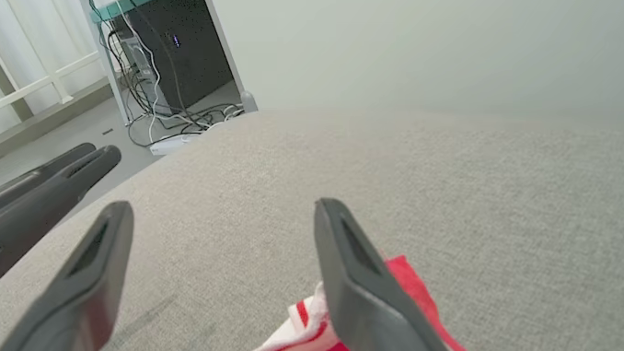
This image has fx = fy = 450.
**Question:** What's the range from the camera to the point at (487, 25)?
**Answer:** The image puts the point at (487, 25) at a depth of 26.4 inches.

**Question:** Report the depth value at the point at (238, 133).
**Answer:** Seen from the camera, the point at (238, 133) lies at a depth of 21.7 inches.

**Question:** Could you work out the distance between the point at (368, 290) and the point at (552, 322)?
**Answer:** A straight line from the point at (368, 290) to the point at (552, 322) would be 6.6 inches long.

**Question:** Between the point at (497, 42) and the point at (368, 290), which is further from where the shot was taken?
**Answer:** Comparing the point at (497, 42) and the point at (368, 290), the more distant object is the point at (497, 42).

**Question:** Please report the distance between the lens and the point at (552, 322).
**Answer:** From the lens, the point at (552, 322) is about 8.6 inches away.

**Question:** Can you tell how far the point at (481, 147) is from the camera?
**Answer:** The estimated depth of the point at (481, 147) from the camera is 14.6 inches.

